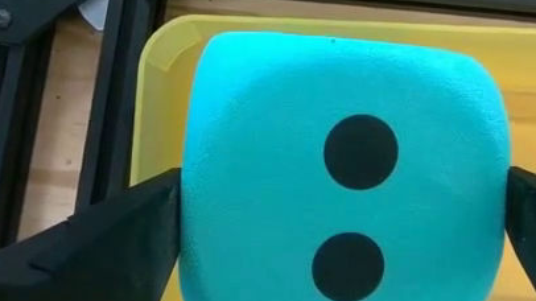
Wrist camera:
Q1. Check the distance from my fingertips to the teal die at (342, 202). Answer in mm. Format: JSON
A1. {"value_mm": 12}

